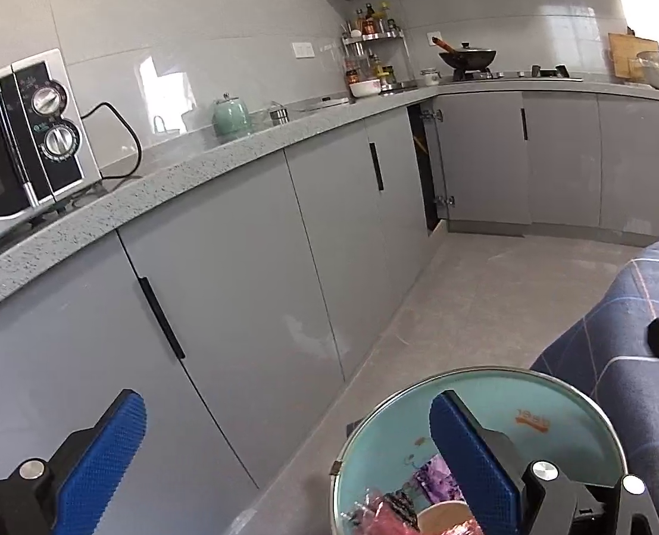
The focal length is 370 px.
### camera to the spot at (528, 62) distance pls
168 centimeters

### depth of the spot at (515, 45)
167 centimeters

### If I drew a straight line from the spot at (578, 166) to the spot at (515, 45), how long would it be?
86 centimeters

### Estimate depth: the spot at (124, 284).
45 centimeters

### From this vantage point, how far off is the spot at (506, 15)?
159 centimeters

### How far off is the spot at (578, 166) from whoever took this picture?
141 centimeters

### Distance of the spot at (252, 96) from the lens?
141 centimeters

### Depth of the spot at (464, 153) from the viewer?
168 centimeters

